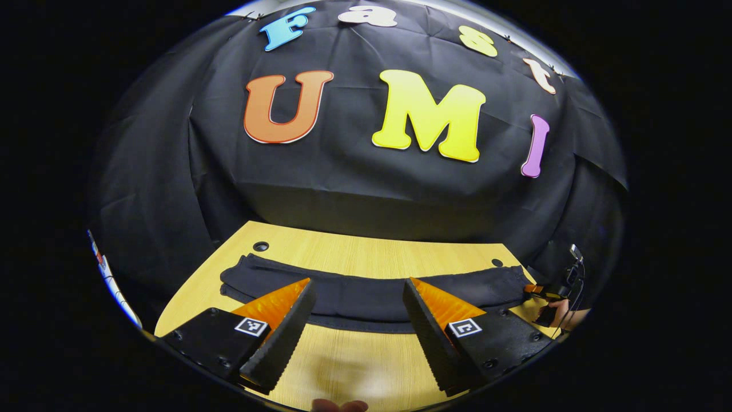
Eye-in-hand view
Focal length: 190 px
From the viewpoint of this photo, point (434, 108) is 45.7 centimetres away.
The distance from the camera to point (303, 340) is 25.3 centimetres.
The vector from point (434, 108) to point (404, 118) has a length of 11.1 centimetres.
The distance separating point (303, 340) and point (266, 187) is roughly 54.0 centimetres.
The depth of point (357, 153) is 52.3 centimetres.
Measured from the camera, point (404, 118) sits behind point (436, 323) by 39.9 centimetres.
distance from point (357, 153) to point (392, 286) is roughly 43.7 centimetres
Relative to the camera, point (392, 286) sits at a depth of 42.3 centimetres.
